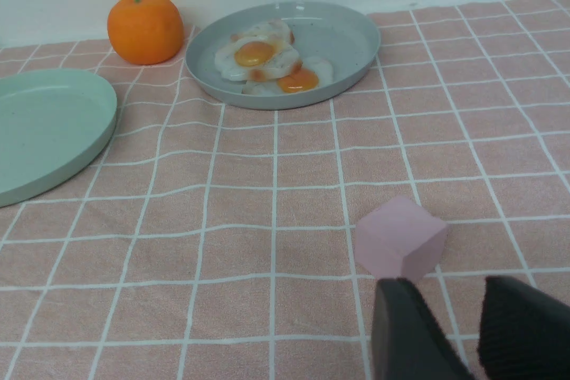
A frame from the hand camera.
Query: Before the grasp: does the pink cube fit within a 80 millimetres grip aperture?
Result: yes
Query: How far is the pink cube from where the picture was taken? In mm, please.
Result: Estimated at 255 millimetres.
